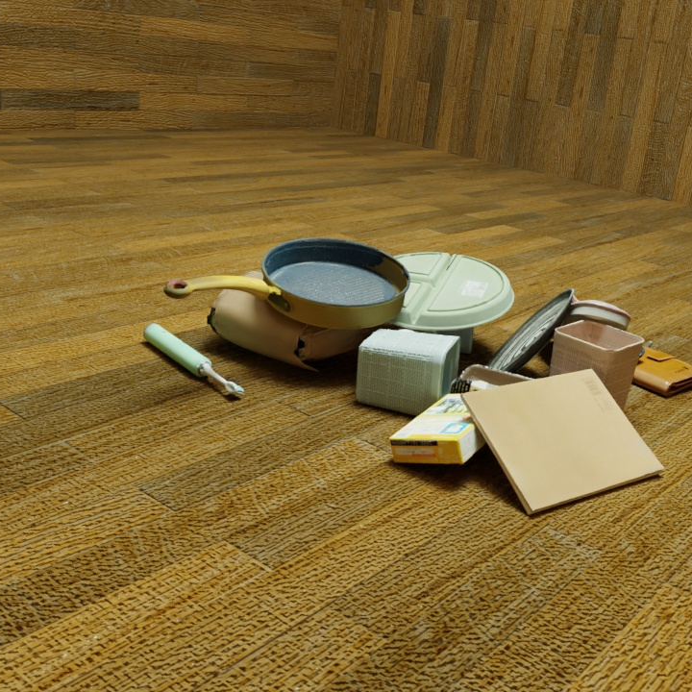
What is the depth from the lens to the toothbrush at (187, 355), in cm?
112.4
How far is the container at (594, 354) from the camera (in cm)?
112.7
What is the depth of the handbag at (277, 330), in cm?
120.5
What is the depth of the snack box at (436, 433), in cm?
98.1
